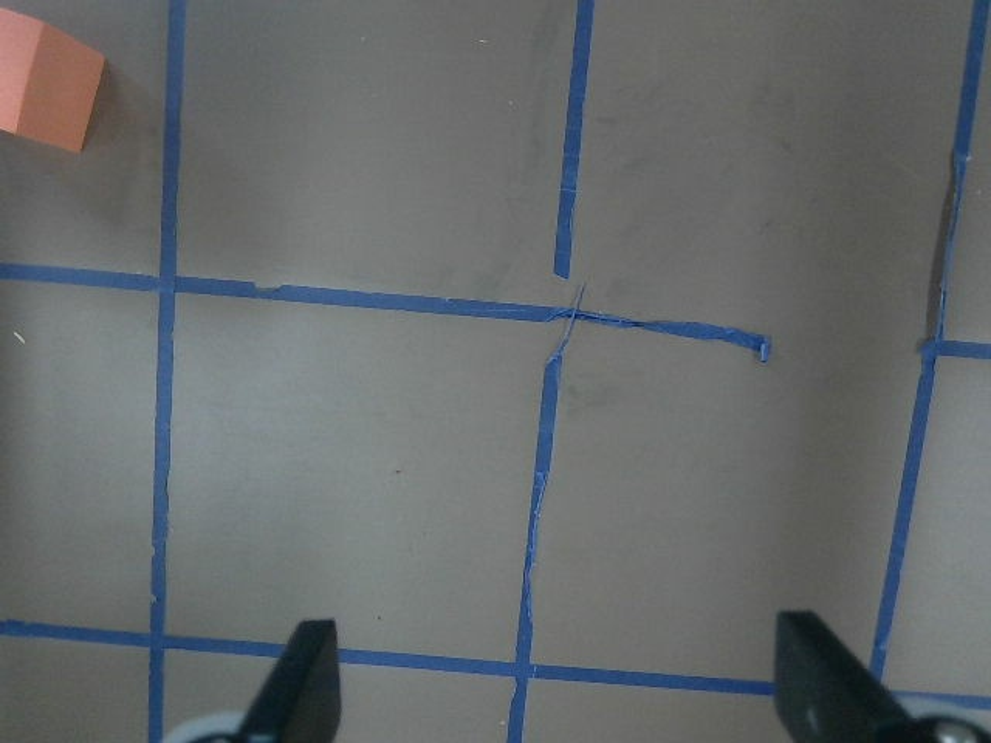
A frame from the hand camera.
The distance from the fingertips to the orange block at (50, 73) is 41 centimeters.
